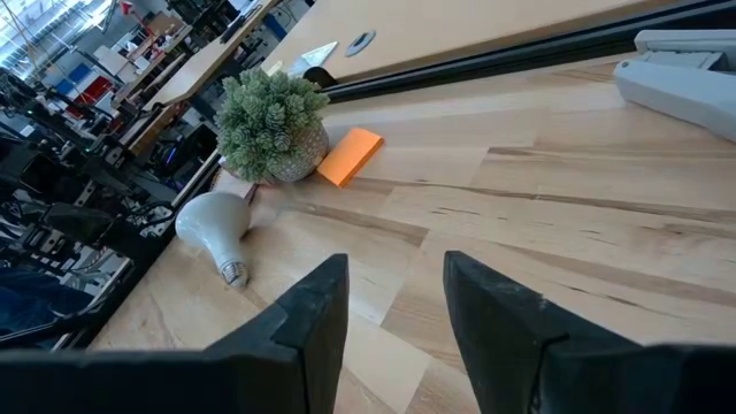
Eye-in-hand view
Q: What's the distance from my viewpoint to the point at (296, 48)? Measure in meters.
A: That's 1.057 m.
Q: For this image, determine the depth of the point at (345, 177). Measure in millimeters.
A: That's 429 mm.
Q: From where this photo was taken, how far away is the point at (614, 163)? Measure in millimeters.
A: I'd say 240 mm.
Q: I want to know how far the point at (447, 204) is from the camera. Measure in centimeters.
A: Roughly 31.1 cm from the viewpoint.
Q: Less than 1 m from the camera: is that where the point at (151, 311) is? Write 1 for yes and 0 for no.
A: 1
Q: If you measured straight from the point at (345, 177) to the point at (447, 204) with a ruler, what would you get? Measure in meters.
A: The distance is about 0.152 m.
